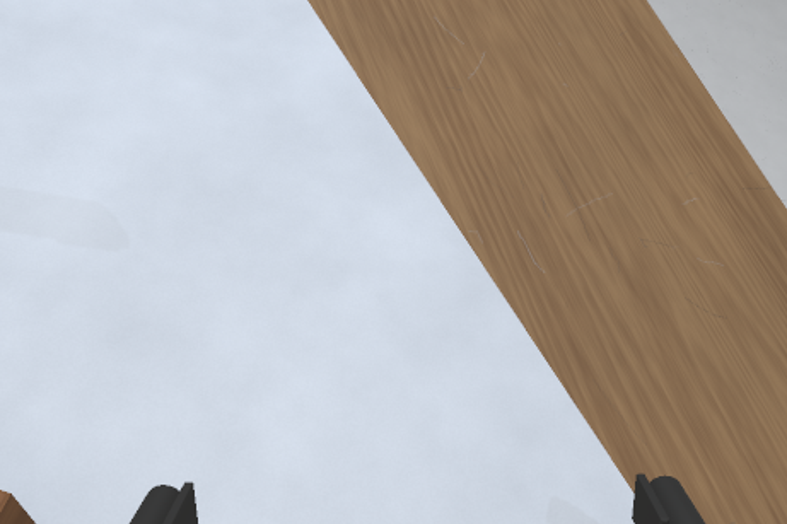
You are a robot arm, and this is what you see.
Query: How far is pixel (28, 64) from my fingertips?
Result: Approx. 25.2cm
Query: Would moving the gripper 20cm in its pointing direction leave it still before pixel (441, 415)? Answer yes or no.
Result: No
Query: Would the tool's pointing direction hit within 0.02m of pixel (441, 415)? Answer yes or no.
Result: No
